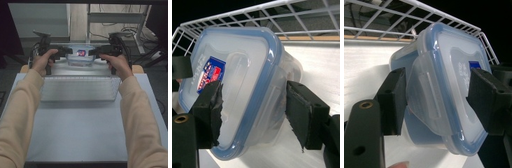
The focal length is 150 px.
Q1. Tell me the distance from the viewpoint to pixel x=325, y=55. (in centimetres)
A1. 30.6 cm

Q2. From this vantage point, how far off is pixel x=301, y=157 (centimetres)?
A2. 28.7 cm

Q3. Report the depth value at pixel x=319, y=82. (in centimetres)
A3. 29.5 cm

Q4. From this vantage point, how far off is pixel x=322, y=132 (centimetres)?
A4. 7.3 cm

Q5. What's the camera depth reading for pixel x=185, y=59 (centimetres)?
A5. 15.0 cm

